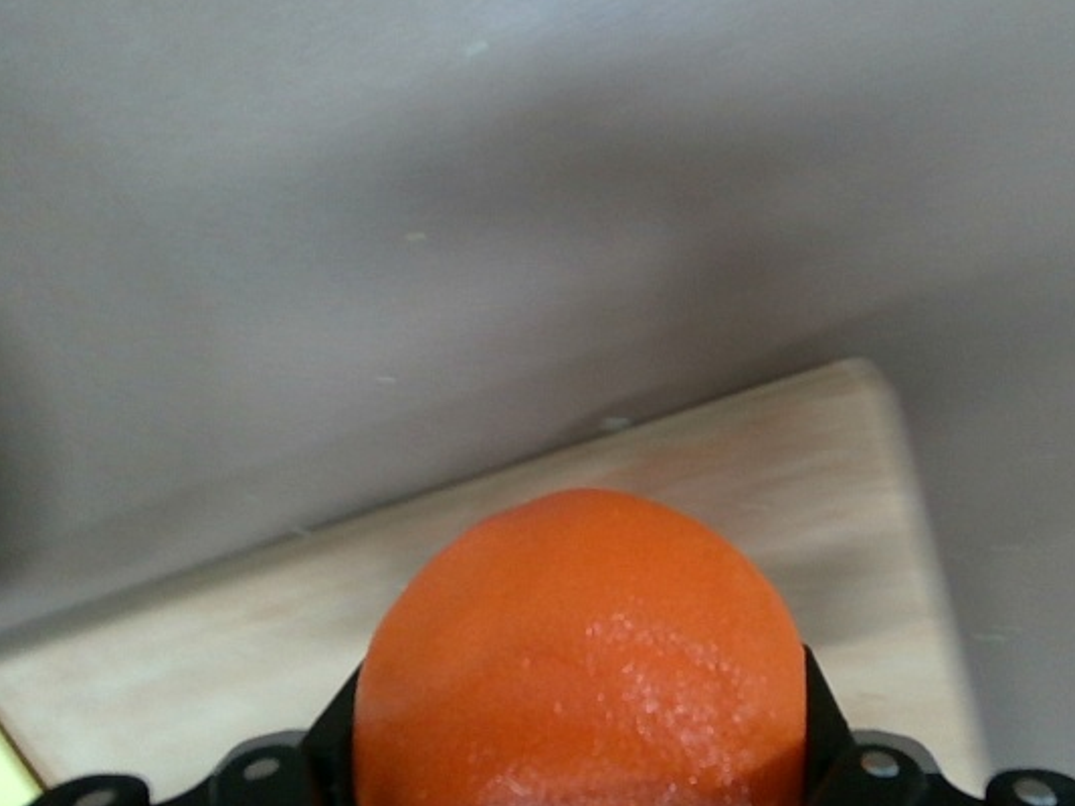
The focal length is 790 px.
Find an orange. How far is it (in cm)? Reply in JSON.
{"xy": [582, 683], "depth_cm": 10.3}
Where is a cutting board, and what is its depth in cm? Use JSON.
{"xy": [227, 653], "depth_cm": 18.8}
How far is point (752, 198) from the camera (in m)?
0.167
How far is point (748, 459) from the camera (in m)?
0.173
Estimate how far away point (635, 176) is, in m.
0.165
